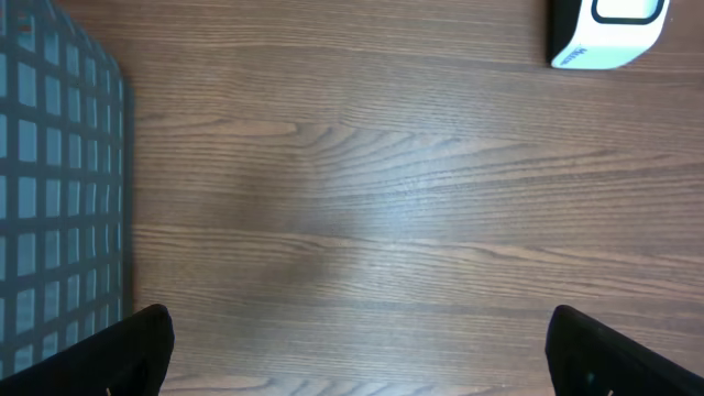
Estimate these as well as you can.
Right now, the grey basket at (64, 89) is 12 inches from the gripper tips.
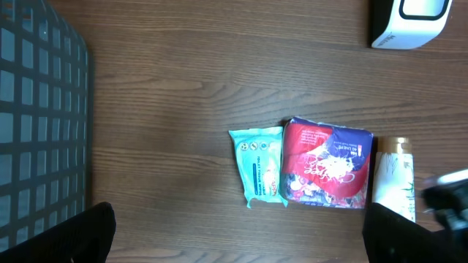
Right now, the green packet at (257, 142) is 11 inches from the gripper tips.
